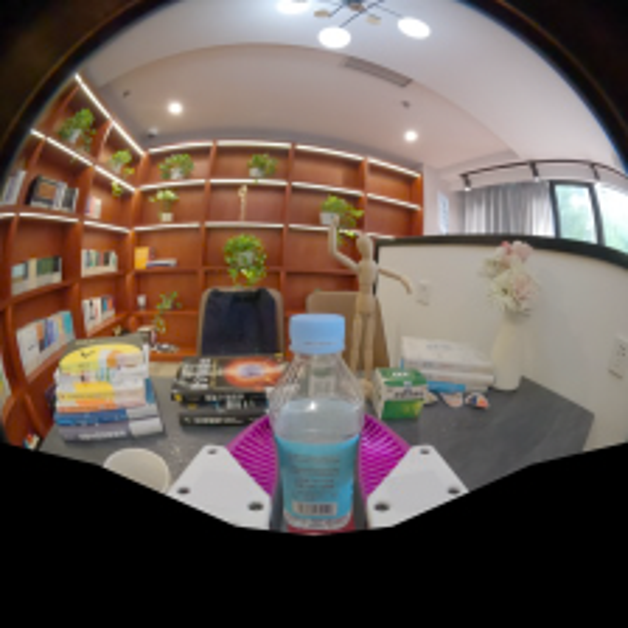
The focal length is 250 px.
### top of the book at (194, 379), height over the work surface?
Its top is 0.048 meters up.

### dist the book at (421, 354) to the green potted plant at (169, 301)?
2.317 meters

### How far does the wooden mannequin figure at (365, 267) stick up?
I'd say 0.306 meters.

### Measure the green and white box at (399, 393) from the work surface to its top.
It's 0.075 meters tall.

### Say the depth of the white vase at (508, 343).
Estimated at 0.448 meters.

